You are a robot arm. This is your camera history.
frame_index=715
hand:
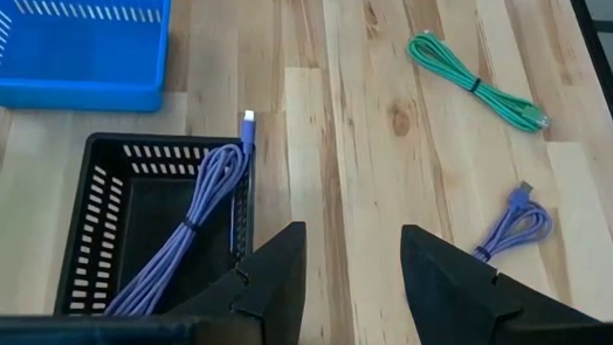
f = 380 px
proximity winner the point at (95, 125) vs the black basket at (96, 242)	black basket at (96, 242)
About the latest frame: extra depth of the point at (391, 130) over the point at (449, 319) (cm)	29.0
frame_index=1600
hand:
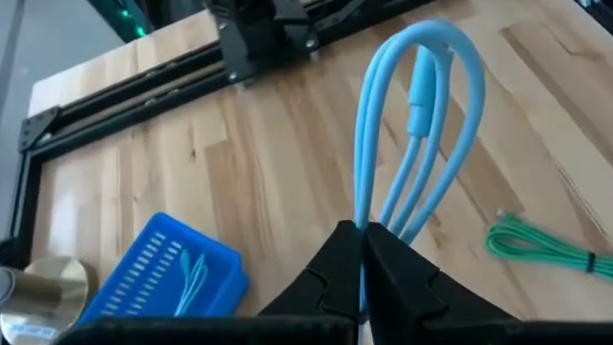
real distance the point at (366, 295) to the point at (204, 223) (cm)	36.3
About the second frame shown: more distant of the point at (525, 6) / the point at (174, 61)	point at (174, 61)
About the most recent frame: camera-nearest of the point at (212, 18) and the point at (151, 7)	point at (212, 18)
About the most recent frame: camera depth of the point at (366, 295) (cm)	9.1
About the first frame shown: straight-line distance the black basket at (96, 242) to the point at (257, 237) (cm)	11.5
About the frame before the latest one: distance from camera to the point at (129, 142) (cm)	27.4
